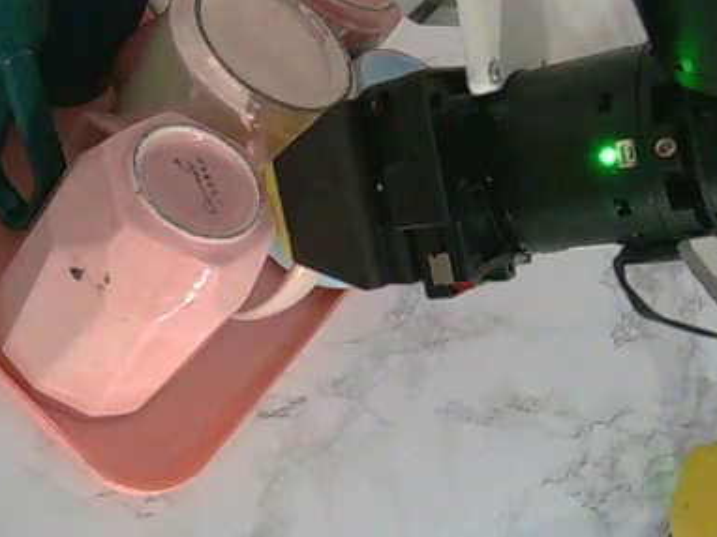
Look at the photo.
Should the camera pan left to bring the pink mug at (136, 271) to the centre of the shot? Yes
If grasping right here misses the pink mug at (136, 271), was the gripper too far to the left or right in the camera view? Right
